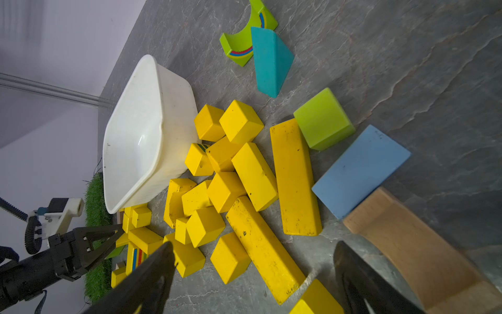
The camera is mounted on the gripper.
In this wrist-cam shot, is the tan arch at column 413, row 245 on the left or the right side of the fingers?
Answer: Right, that's it.
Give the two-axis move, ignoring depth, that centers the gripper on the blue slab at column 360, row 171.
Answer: Shift it 73 millimeters to the right and 24 millimeters up.
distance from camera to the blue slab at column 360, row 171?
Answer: Looks like 120 millimeters.
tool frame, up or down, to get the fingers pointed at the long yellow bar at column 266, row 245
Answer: In the gripper's own frame, the vertical direction toward the long yellow bar at column 266, row 245 is down.
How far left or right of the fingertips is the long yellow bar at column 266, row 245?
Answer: Estimate: 12 millimeters to the right.
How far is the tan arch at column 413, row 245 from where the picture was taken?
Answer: I'd estimate 104 millimeters.
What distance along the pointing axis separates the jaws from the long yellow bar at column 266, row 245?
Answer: Around 48 millimeters to go.
